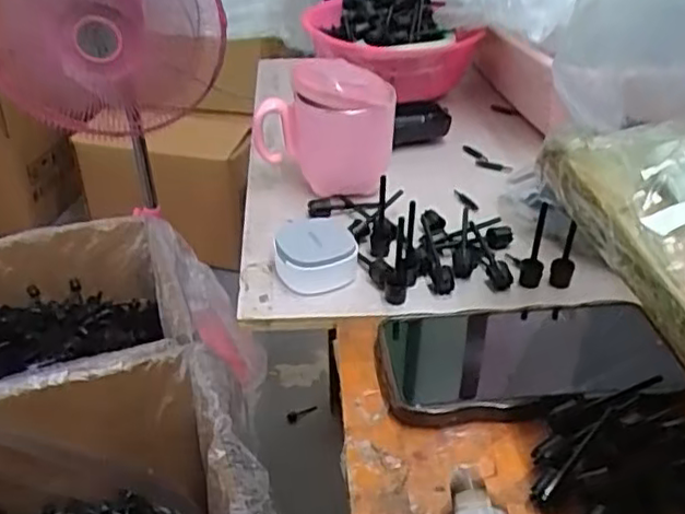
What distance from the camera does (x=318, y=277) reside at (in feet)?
1.521

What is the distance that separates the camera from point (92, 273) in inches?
41.91

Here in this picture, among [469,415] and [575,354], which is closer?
[469,415]

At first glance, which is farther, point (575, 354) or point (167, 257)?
point (167, 257)

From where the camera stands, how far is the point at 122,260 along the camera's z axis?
1060mm

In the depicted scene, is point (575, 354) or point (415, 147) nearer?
point (575, 354)

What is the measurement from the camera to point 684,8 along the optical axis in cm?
45.7

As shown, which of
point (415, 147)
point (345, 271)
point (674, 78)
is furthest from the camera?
point (415, 147)

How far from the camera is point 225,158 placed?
1498 mm

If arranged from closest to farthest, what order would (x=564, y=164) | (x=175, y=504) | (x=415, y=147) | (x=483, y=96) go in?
1. (x=564, y=164)
2. (x=415, y=147)
3. (x=483, y=96)
4. (x=175, y=504)

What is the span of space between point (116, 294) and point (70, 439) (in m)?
0.332

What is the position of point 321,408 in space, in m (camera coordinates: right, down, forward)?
(-0.040, 0.289, 1.320)

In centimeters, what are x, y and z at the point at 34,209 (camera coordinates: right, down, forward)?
(-84.0, -13.0, 185.8)

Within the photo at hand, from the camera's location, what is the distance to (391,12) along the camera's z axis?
68.1 centimetres

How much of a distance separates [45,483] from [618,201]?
2.503 ft

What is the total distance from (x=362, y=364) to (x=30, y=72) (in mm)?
810

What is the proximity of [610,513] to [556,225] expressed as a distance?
0.764ft

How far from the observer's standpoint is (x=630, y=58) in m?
0.486

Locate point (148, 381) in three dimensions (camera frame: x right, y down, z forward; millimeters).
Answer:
(-222, 141, 782)

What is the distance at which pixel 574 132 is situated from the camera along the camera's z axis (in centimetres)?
34.3

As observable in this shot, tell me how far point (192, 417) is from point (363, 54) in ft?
1.467

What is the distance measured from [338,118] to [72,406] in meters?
0.482

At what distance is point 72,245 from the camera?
1042mm
